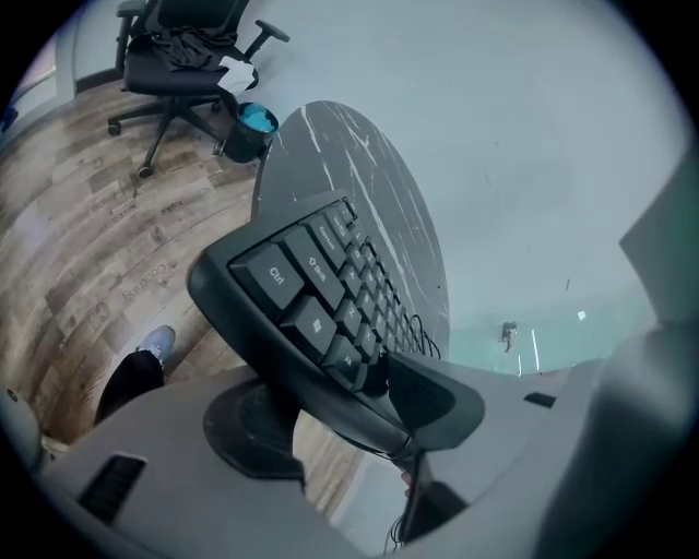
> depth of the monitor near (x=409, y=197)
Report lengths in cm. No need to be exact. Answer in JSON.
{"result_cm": null}
> Find a keyboard. Give the pixel, then the depth in cm. Answer in JSON.
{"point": [318, 289], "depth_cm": 7}
> Please estimate how far pixel (x=354, y=162) lies from pixel (x=214, y=355). Report lengths in cm. No need to be exact. Answer in JSON.
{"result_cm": 81}
> how far apart pixel (x=347, y=389) and pixel (x=285, y=308)
Report lengths in cm. No need to be exact. Answer in JSON.
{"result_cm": 4}
